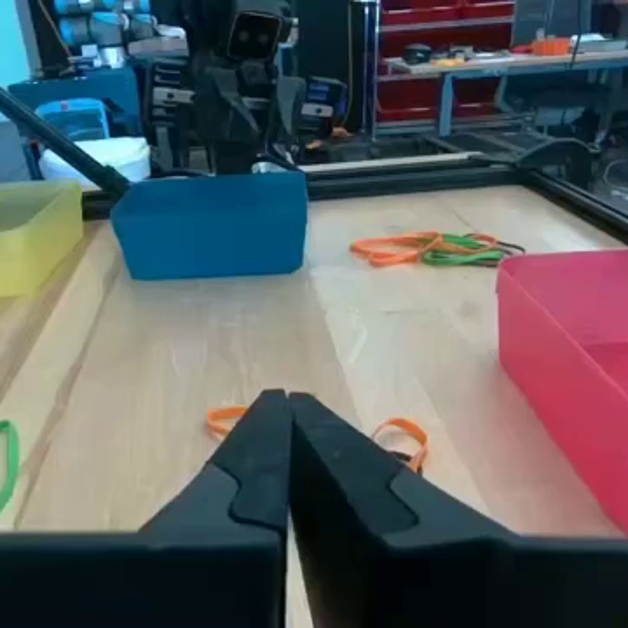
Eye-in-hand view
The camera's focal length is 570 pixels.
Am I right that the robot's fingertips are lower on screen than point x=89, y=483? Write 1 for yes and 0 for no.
0.
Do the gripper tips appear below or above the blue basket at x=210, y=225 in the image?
Below.
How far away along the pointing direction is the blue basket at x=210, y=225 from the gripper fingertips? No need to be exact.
41 centimeters.
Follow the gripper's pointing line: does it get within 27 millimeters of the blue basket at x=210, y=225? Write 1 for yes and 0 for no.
0
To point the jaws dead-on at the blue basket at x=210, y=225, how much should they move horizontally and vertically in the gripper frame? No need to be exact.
Left by 4 centimeters / down by 5 centimeters.
